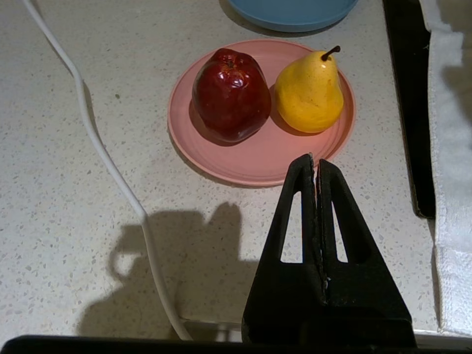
(1) I'm trying to tell which is farther from the camera, the red apple or the pink plate.
Solution: the pink plate
(2) Quick check: width of the yellow pear (inches)?
Solution: It's about 2.5 inches across.
(3) Across, is the red apple bigger than 1 inch?
Solution: Yes
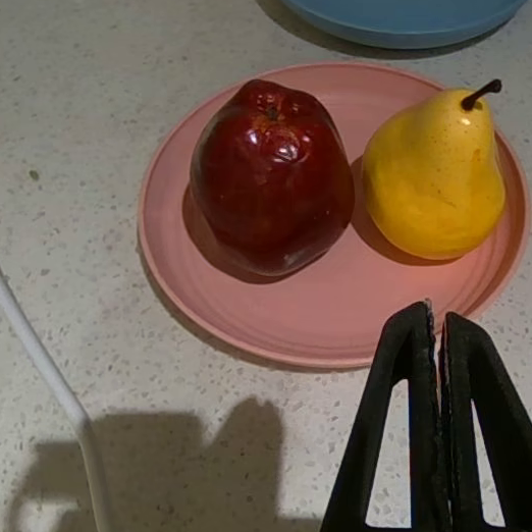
(4) I'm trying to tell which is farther from the camera, the pink plate or the red apple.
Solution: the pink plate
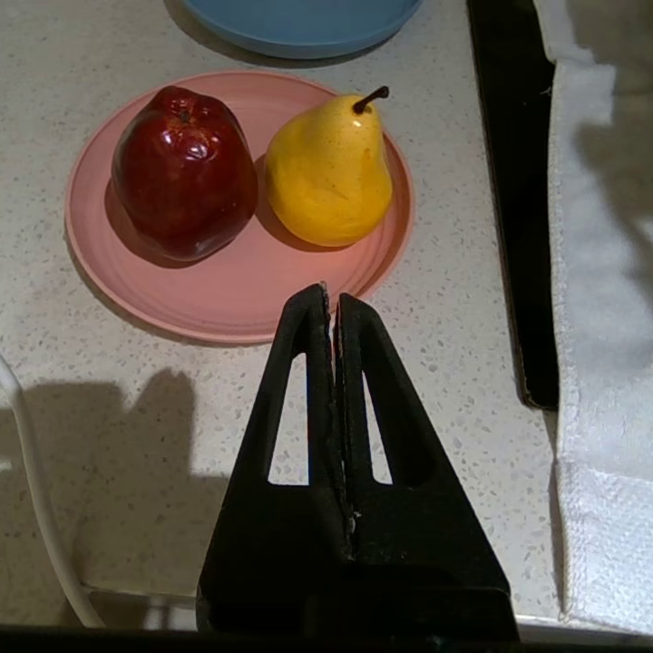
(5) I'm trying to tell which is farther from the camera, the apple or the pink plate.
Solution: the pink plate
